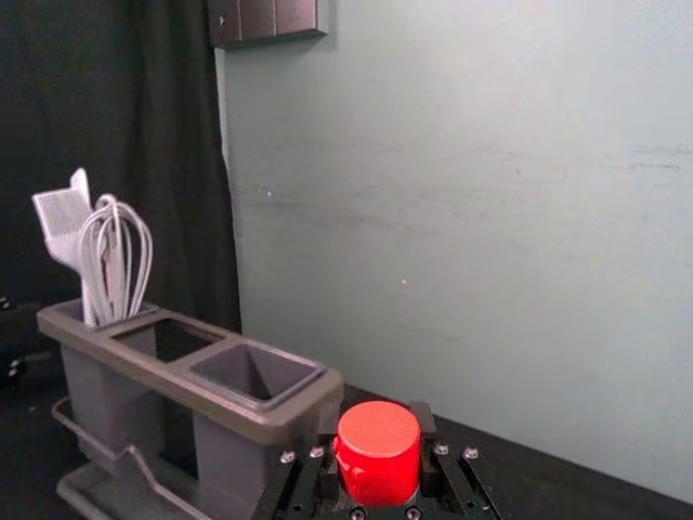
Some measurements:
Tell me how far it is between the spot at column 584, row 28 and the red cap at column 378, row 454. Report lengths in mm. 645 mm
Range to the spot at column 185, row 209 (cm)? 92.6 cm
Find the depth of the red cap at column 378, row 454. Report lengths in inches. 5.1 in
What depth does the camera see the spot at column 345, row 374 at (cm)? 91.1 cm
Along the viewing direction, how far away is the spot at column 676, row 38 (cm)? 51.6 cm
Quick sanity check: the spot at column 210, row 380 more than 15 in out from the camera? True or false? False
